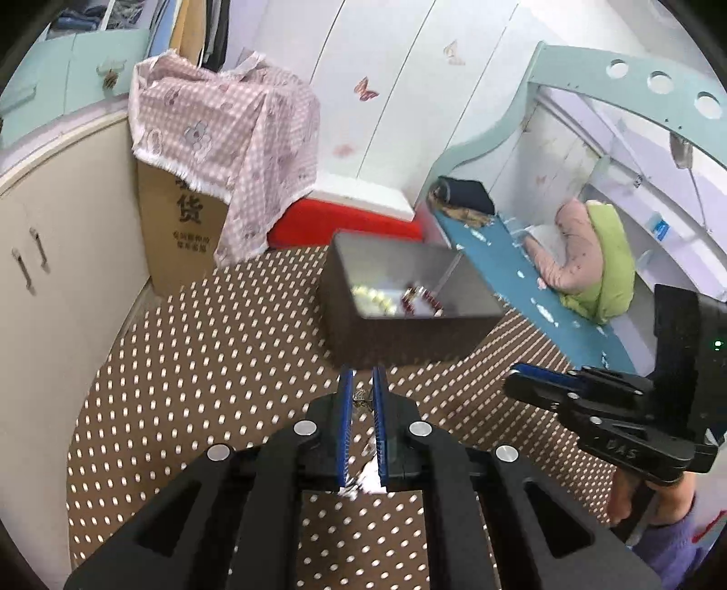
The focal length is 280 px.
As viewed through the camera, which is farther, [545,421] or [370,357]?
[545,421]

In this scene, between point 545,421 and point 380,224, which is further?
point 380,224

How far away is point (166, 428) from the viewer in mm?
138

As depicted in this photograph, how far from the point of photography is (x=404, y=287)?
30.8cm

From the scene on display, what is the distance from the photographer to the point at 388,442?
7.6cm

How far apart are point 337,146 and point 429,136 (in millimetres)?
500

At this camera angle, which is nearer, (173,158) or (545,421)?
(545,421)

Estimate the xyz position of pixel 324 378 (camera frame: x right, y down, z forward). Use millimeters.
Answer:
(-30, 58, 210)

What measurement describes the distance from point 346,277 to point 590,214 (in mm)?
1585

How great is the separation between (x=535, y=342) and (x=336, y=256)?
299mm

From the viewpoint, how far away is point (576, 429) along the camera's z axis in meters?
0.112

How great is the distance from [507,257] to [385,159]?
0.836 metres

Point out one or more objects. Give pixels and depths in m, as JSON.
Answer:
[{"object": "dark metal box", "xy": [405, 336], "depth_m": 0.201}, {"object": "red stool", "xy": [336, 218], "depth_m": 1.251}, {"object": "polka-dot table", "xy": [191, 390], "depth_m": 0.164}]

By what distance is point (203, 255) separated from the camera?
869 mm

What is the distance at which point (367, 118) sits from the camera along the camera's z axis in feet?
4.023

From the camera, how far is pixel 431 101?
1.160 m

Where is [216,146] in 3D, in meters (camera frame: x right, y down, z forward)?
(-0.378, -0.405, 0.568)

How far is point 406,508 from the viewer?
152 millimetres
